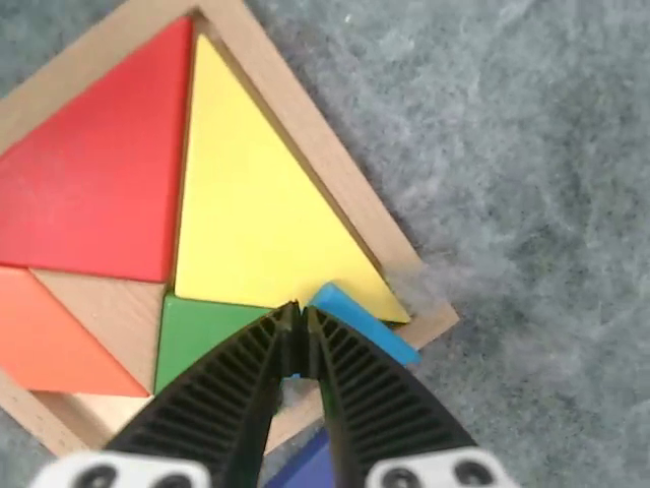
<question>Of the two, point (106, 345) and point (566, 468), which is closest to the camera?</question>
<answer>Point (106, 345)</answer>
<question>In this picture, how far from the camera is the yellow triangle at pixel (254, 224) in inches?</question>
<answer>5.0 inches</answer>
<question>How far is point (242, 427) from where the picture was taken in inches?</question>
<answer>3.4 inches</answer>
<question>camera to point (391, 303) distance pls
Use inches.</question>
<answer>5.3 inches</answer>
